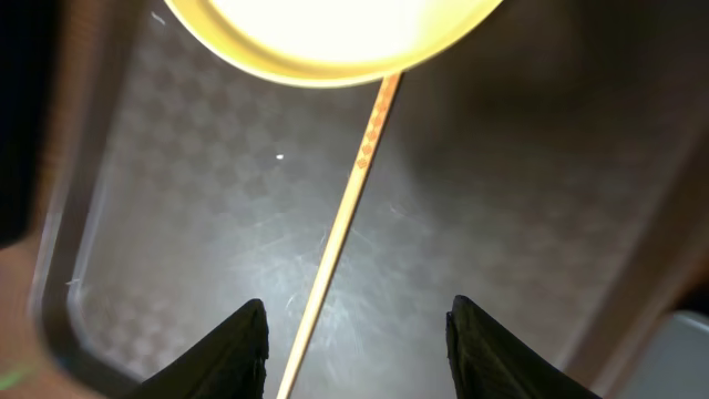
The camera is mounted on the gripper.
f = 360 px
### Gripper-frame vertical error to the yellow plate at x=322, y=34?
Up 7.1cm.

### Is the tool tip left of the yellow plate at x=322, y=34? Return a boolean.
False

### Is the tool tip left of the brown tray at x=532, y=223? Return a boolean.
True

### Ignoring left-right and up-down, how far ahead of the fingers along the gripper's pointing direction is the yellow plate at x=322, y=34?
Around 12.1cm.

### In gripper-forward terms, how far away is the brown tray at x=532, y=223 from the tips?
Around 8.1cm.

